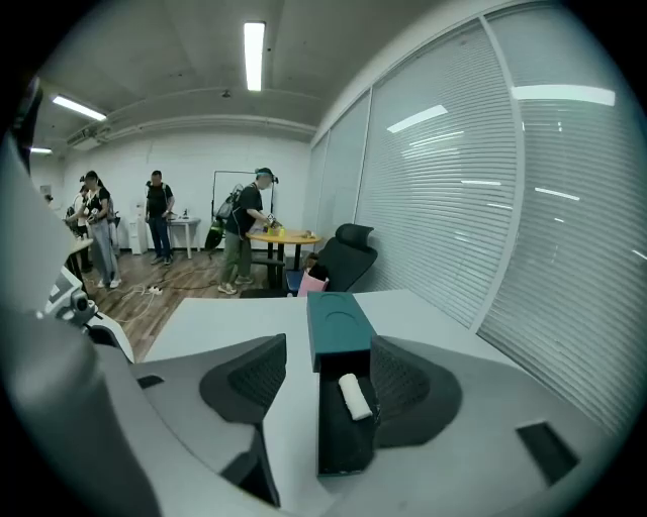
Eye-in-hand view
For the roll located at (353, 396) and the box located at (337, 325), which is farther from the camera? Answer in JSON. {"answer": "box"}
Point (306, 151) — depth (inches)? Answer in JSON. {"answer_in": 120.2}
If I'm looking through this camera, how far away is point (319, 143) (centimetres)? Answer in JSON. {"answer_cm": 242.6}
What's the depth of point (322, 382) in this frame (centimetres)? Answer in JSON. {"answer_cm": 26.9}
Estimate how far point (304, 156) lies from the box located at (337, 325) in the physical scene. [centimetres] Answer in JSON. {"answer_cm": 377.1}
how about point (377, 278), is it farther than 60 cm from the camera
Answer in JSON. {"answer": true}
